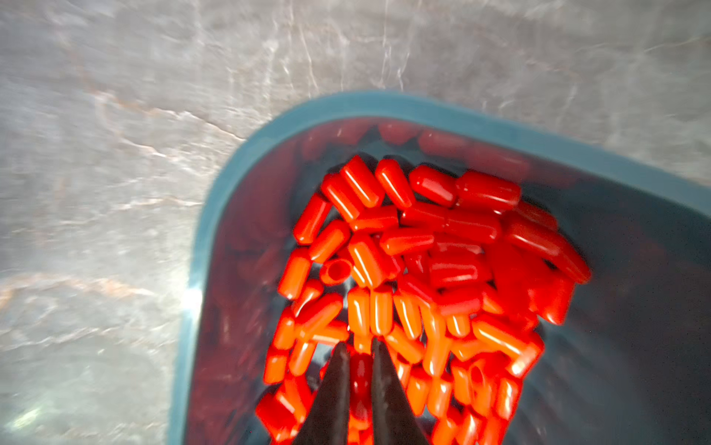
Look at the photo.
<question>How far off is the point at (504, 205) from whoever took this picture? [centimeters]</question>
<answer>Approximately 10.4 cm.</answer>
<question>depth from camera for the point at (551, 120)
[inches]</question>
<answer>I'd say 4.6 in.</answer>
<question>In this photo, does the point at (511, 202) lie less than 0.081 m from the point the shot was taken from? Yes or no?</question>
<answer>no</answer>
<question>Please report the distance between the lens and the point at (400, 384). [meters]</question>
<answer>It's about 0.074 m away.</answer>
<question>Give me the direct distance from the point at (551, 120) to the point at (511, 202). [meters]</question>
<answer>~0.047 m</answer>
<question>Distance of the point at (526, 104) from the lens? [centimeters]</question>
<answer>The point at (526, 104) sits about 11.5 cm away.</answer>
